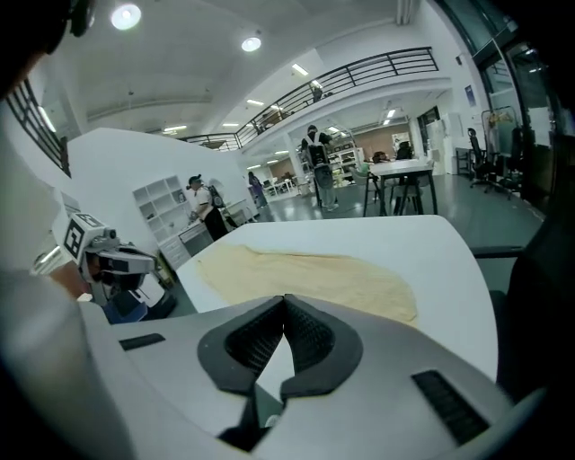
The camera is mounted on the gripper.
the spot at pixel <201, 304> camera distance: 0.37 m.
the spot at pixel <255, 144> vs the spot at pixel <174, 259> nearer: The spot at pixel <174, 259>.
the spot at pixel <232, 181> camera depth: 3.76 m.
